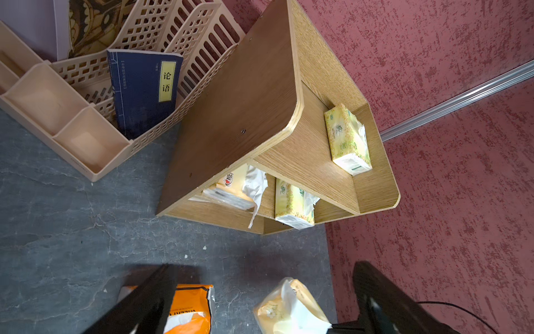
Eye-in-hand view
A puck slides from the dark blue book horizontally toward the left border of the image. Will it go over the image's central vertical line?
no
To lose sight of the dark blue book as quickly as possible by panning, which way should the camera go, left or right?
right
